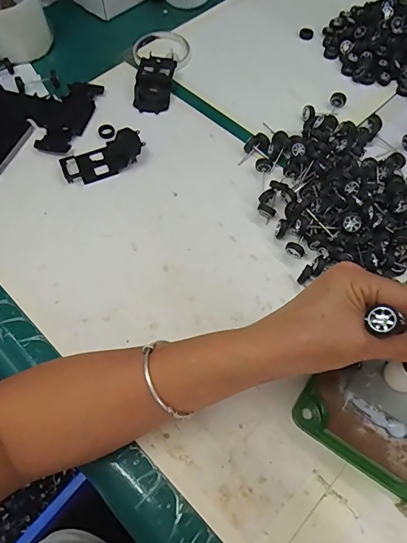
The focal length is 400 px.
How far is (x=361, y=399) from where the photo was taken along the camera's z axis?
0.32m

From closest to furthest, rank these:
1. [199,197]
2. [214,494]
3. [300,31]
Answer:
[214,494], [199,197], [300,31]

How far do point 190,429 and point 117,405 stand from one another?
87 mm

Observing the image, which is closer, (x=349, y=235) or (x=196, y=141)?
(x=349, y=235)

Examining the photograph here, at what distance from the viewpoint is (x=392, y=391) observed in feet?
1.04

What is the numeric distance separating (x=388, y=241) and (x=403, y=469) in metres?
0.21

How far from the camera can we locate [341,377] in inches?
12.83

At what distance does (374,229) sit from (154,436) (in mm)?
289

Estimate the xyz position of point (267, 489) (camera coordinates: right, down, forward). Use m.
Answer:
(0.050, 0.173, 0.320)

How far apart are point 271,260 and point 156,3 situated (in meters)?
0.48

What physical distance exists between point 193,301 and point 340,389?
0.16 meters

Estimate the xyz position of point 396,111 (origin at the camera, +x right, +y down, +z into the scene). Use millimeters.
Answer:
(251, -207, 525)

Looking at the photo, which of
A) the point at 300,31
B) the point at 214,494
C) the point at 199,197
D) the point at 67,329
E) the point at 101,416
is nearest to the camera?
the point at 101,416

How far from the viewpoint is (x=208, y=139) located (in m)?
0.50

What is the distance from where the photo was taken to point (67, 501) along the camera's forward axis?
0.70 metres

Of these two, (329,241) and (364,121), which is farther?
(364,121)

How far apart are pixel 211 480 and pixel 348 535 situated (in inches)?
4.31

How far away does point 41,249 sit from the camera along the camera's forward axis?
16.68 inches

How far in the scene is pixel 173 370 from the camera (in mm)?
282

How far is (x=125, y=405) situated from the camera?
0.28 m

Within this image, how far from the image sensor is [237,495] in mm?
319

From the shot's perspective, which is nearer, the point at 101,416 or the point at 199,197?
the point at 101,416

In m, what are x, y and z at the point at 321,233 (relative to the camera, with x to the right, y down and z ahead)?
(0.122, -0.039, 0.415)
